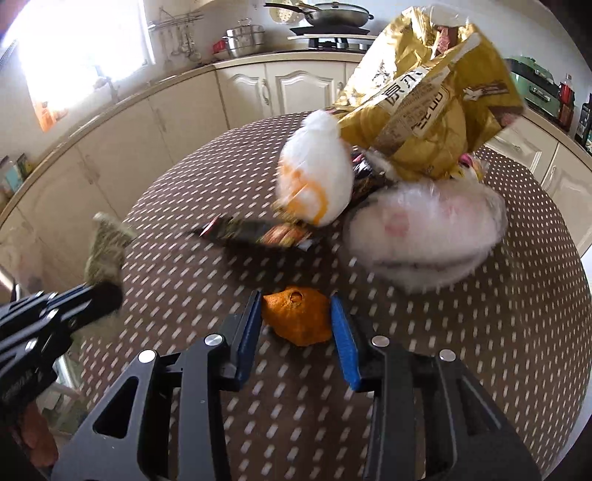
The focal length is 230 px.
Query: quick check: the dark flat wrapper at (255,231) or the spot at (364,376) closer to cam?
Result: the spot at (364,376)
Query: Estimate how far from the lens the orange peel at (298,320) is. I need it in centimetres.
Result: About 11 centimetres from the camera.
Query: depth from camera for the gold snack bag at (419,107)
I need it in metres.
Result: Roughly 0.10 metres.
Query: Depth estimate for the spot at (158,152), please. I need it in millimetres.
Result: Depth: 1002 millimetres.
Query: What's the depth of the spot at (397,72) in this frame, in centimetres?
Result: Maybe 11 centimetres.
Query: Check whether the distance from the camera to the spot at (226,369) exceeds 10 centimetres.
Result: no
